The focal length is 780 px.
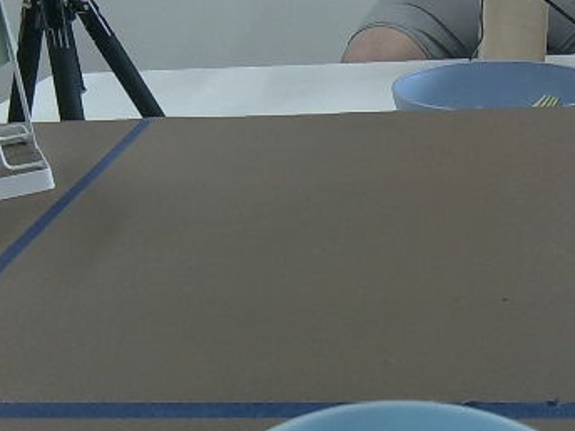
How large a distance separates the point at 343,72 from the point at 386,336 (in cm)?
95.7

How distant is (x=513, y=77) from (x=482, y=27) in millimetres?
416

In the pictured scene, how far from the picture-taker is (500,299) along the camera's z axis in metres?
0.349

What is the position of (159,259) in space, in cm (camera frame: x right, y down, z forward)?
(-6.8, 2.4, 41.8)

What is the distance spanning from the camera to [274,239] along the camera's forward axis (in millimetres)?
429

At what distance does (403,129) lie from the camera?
60.1 centimetres

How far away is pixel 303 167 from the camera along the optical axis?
0.537 metres

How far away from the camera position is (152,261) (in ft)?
1.367

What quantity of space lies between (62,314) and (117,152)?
24.4 cm

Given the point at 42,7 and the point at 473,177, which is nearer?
the point at 473,177

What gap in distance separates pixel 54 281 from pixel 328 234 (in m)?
0.146

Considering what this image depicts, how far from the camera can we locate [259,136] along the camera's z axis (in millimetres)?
609

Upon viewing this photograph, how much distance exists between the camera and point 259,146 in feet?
1.925

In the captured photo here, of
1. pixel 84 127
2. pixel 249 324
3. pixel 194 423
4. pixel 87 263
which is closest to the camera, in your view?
pixel 194 423

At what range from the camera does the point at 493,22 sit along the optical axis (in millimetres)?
1169

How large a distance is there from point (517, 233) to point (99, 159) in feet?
1.035

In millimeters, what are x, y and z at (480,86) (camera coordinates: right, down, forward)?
(200, -134, 807)

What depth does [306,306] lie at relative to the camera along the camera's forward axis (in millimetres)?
357

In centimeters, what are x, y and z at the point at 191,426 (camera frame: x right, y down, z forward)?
(-3.5, 7.7, 28.2)

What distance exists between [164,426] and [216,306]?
0.293 ft

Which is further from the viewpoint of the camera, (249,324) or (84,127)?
(84,127)

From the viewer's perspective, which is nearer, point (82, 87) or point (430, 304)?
point (430, 304)

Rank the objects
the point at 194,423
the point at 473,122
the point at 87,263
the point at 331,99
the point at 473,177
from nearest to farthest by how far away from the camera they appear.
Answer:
the point at 194,423 < the point at 87,263 < the point at 473,177 < the point at 473,122 < the point at 331,99
